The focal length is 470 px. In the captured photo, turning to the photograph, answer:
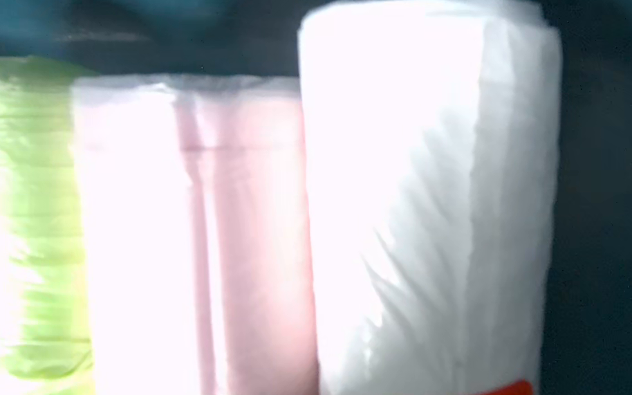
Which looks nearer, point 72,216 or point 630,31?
point 630,31

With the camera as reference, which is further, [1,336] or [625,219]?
[1,336]

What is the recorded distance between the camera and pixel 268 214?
8.6 centimetres

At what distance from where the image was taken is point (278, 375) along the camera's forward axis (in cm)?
8.9

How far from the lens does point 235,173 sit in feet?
0.28

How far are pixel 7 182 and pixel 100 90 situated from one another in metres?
0.03

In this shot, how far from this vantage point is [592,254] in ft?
0.29

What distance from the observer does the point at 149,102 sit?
0.08m

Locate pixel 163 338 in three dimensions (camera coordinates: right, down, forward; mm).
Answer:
(-25, 22, 89)

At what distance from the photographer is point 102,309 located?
9.8 centimetres

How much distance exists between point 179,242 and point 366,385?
38mm

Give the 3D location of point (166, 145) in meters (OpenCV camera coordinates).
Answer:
(-0.023, -0.008, 0.084)

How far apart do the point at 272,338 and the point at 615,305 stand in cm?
7.0

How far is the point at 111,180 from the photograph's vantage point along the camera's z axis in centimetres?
9.1

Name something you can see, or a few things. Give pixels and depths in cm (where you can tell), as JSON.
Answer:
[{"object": "white roll", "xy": [431, 202]}, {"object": "pink roll", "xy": [193, 239], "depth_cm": 8.5}]

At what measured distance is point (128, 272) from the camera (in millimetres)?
91

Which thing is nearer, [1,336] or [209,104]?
[209,104]
